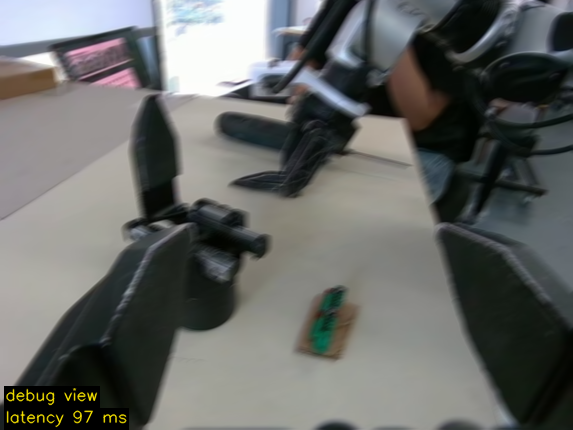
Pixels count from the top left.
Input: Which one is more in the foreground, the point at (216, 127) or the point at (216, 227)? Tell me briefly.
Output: The point at (216, 227).
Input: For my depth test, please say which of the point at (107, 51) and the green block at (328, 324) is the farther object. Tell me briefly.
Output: That's the point at (107, 51).
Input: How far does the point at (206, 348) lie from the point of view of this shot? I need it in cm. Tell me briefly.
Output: 22.0cm or so.
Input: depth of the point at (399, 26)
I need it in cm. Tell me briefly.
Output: Looks like 30.2cm.
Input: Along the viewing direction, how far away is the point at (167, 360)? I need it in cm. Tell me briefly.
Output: It's 8.1cm away.
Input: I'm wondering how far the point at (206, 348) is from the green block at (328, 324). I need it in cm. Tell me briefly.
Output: It comes to 7.8cm.
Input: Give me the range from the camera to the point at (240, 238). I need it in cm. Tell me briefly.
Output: About 20.8cm from the camera.
